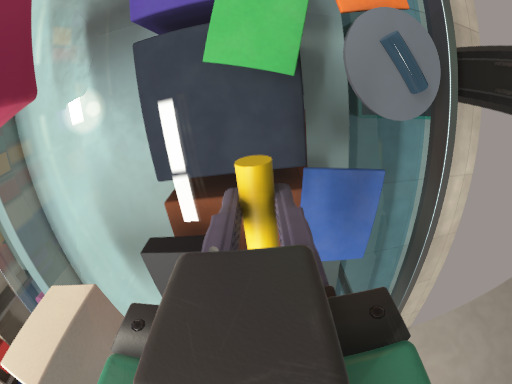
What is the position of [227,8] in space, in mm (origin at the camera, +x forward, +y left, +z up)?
(172, 27, 175)

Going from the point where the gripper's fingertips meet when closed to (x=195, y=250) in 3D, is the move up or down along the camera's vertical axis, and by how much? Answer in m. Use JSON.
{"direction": "down", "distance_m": 0.063}

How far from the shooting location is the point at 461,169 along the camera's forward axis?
1131mm

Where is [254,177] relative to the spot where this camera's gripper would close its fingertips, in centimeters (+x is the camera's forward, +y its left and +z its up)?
(-3.1, 0.2, 1.2)

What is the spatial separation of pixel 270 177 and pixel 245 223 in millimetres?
37

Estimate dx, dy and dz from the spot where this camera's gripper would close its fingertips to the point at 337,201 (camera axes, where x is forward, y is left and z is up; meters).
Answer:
(0.085, -0.092, -0.008)

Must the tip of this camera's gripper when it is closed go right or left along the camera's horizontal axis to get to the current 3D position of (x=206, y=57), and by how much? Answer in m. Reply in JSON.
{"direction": "left", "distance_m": 0.049}

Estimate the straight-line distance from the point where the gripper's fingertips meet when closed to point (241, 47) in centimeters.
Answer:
14.2

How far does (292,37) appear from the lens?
0.606ft

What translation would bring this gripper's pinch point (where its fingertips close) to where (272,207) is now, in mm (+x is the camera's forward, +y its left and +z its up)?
(-18, -9, -7)

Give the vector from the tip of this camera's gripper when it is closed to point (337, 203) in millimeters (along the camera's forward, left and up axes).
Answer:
(86, -92, -10)

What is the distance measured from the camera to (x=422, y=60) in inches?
6.64

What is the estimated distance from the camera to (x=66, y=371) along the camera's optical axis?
18.7cm

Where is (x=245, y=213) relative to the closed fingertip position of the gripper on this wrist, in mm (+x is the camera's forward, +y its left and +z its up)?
(-17, 8, -11)

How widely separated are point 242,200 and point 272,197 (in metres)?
0.02

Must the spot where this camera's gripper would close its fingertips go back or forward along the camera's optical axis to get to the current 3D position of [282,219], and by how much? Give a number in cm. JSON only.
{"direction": "back", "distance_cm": 4.9}

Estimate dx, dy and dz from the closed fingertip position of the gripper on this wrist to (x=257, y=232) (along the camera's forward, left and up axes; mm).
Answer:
(-14, 0, -24)

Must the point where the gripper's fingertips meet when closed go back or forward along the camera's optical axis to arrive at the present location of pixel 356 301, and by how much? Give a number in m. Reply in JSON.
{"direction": "back", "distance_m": 0.113}

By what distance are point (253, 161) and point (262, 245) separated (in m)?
0.06

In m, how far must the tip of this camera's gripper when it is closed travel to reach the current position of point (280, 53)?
0.14
